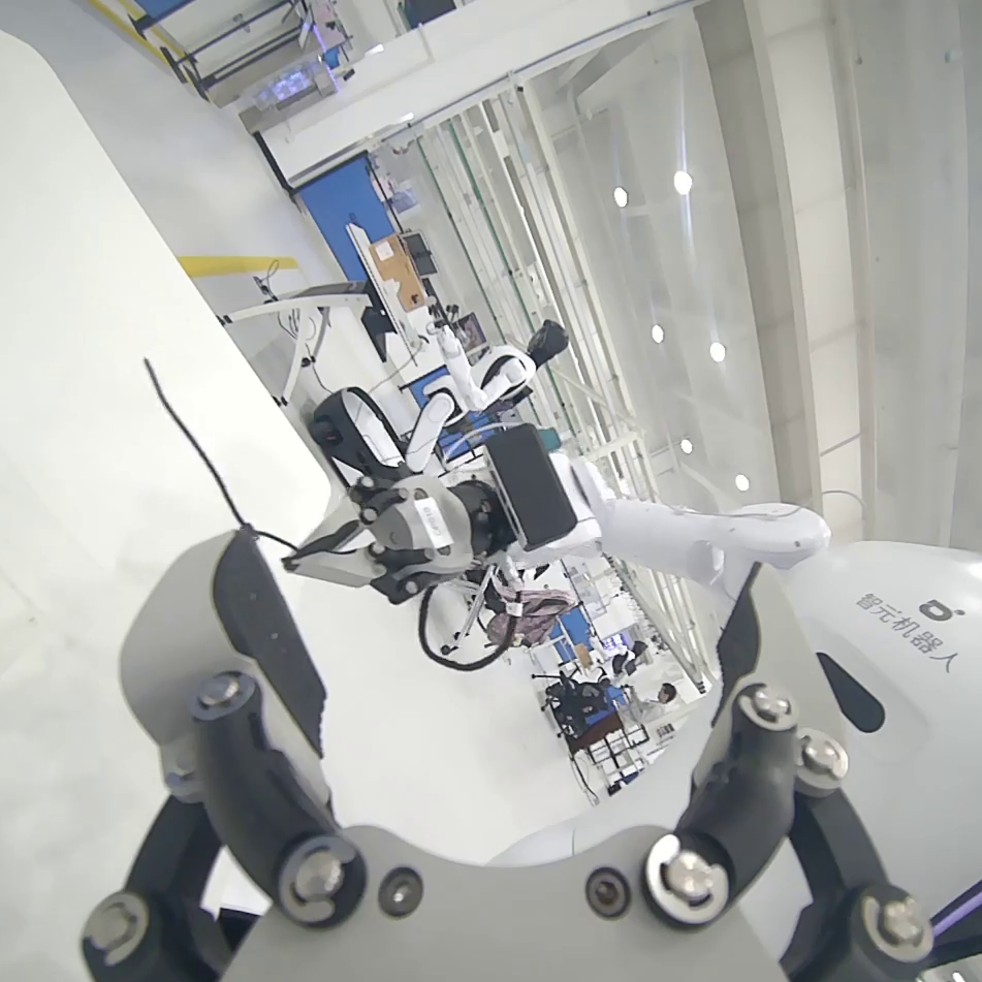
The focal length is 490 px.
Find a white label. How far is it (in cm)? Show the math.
Location: (429, 509)
Opposite edges: (424, 499), (444, 547)
Apparent size = sqrt((444 - 424)^2 + (547 - 499)^2) = 52 px
Physical size: about 3.6 cm
Depth = focal length * physical size / apparent size = 490 * 3.6 / 52 = 33.9 cm
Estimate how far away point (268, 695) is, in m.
0.081
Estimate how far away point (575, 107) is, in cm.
479.1
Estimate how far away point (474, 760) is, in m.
2.873
